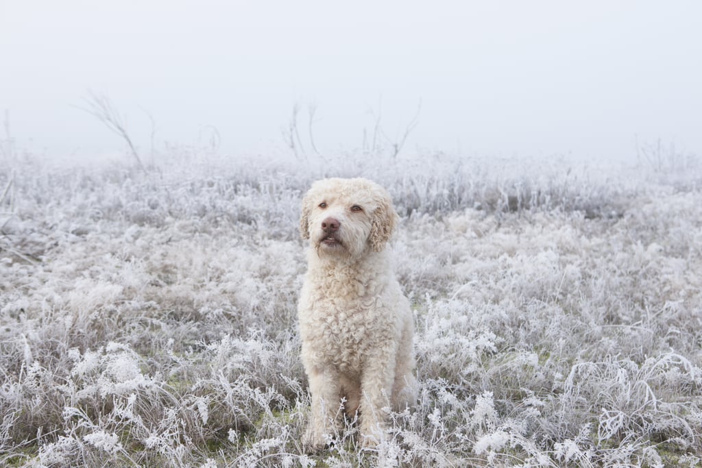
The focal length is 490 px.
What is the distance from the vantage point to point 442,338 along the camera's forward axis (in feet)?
12.5

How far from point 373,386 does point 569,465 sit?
1.19 m

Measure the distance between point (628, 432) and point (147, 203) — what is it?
7.41m

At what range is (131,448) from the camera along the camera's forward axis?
9.53 feet

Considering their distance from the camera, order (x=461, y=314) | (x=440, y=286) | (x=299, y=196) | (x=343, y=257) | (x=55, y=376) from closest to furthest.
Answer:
(x=343, y=257) → (x=55, y=376) → (x=461, y=314) → (x=440, y=286) → (x=299, y=196)

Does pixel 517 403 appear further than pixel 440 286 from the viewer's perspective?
No

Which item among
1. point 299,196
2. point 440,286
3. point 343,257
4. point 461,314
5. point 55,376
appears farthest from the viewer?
point 299,196

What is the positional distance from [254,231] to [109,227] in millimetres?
2059

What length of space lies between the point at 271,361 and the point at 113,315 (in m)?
1.67

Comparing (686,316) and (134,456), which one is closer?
(134,456)

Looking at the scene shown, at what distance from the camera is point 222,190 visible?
30.0 ft

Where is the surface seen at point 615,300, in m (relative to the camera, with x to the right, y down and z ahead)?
(2.67, 0.67, 4.98)

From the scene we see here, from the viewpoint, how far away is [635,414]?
320cm

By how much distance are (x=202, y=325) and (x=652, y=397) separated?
3.50m

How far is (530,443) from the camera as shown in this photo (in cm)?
253

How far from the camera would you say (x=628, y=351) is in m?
4.08

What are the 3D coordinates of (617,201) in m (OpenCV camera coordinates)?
(5.36, -0.66, 9.92)

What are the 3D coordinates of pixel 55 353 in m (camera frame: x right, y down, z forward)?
(-2.26, 0.92, 3.77)

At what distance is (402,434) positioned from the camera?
2729 mm

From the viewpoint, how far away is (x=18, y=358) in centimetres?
359

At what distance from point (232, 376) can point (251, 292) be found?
4.36 ft

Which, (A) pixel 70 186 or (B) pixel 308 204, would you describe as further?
(A) pixel 70 186

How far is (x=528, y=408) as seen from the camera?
10.5 feet
